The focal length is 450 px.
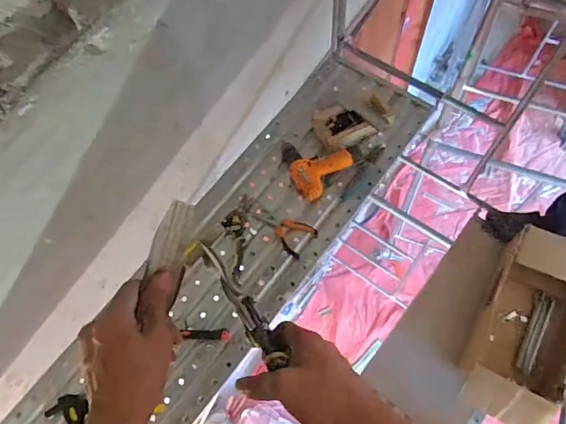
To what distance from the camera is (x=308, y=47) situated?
64.23 inches

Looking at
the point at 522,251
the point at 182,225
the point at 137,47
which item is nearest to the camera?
the point at 182,225

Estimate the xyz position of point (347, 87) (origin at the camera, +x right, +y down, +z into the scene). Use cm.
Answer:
(19.2, -37.1, 136.3)

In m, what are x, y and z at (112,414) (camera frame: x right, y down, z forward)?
(-0.149, 0.177, 0.389)

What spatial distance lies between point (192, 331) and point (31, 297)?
0.392m

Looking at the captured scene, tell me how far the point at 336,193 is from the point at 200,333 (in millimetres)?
522

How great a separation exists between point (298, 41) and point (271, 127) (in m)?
0.397

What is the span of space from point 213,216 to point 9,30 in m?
0.639

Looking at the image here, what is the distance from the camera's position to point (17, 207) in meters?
0.914

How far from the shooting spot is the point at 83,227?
1.143m

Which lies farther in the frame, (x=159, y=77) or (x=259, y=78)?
(x=259, y=78)

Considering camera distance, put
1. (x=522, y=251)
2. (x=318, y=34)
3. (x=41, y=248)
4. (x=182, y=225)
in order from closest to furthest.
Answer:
(x=182, y=225)
(x=41, y=248)
(x=522, y=251)
(x=318, y=34)

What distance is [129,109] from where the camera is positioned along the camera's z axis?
1.101 metres

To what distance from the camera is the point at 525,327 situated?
1421 millimetres

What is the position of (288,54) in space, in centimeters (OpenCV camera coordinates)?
(1.7, -53.8, 156.5)

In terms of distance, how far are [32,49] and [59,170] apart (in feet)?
0.842

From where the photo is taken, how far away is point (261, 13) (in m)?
1.304

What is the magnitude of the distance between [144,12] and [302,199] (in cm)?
59.1

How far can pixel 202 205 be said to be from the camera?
127.2cm

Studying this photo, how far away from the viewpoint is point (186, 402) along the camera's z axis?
106.6cm

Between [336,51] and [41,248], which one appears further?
[336,51]

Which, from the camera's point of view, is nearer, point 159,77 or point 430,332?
point 159,77

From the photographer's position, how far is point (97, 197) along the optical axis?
3.744 feet
